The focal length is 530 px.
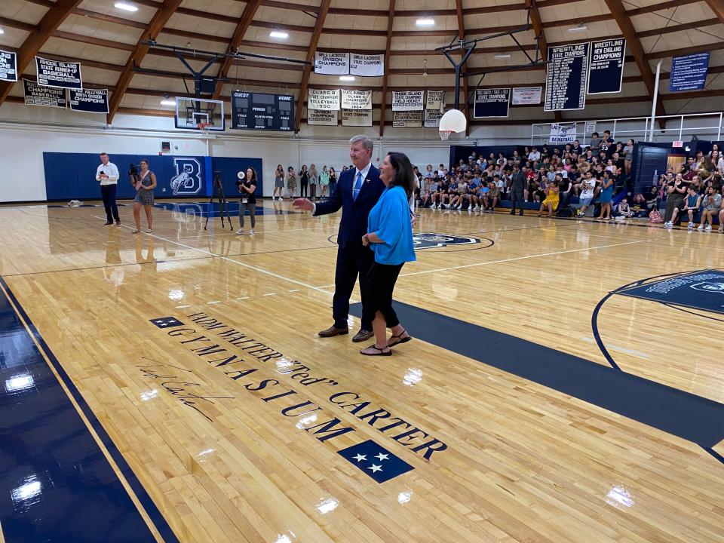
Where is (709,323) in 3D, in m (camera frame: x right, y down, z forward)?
(3.43, 0.52, 5.25)

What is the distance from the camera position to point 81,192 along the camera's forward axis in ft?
68.9

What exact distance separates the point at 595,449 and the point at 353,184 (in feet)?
8.58

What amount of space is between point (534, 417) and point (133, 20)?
19.2m

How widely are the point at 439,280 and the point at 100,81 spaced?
60.7ft

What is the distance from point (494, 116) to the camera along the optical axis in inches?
882

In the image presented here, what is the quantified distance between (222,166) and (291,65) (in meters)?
5.57

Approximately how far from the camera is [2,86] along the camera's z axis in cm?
1770

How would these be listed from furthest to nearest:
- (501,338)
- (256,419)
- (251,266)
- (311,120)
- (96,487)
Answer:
(311,120) > (251,266) > (501,338) > (256,419) > (96,487)

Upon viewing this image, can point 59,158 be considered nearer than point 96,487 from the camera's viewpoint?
No

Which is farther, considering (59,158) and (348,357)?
(59,158)

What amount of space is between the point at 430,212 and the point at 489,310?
13083 millimetres

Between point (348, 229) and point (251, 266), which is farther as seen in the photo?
point (251, 266)

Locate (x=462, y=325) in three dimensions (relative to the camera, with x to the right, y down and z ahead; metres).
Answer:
(0.96, 0.51, 5.04)

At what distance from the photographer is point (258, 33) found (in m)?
20.1

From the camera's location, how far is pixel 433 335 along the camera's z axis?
474cm

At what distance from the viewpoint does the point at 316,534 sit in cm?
211

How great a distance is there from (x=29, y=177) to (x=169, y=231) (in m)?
11.7

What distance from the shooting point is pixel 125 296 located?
5840mm

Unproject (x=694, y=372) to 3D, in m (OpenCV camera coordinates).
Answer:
(2.47, 0.75, 3.94)

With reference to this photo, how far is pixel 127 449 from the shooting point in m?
2.73

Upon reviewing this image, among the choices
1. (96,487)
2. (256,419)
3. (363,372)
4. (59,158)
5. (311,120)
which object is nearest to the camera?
(96,487)

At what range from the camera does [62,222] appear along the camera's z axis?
43.9ft
